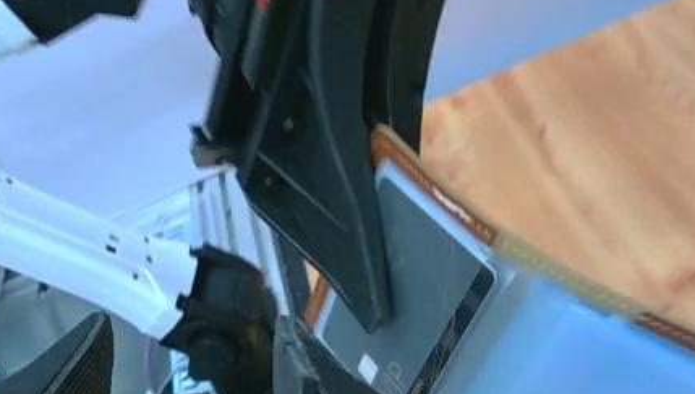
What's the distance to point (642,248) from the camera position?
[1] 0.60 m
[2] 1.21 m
[1]
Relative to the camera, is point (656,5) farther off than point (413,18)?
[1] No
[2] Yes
[2]
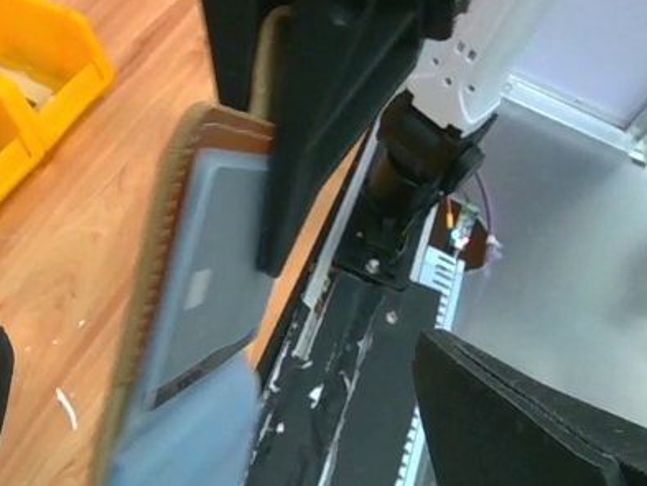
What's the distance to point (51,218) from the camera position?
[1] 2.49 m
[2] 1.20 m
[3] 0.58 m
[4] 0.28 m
[3]
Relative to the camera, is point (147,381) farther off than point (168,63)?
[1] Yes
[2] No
[2]
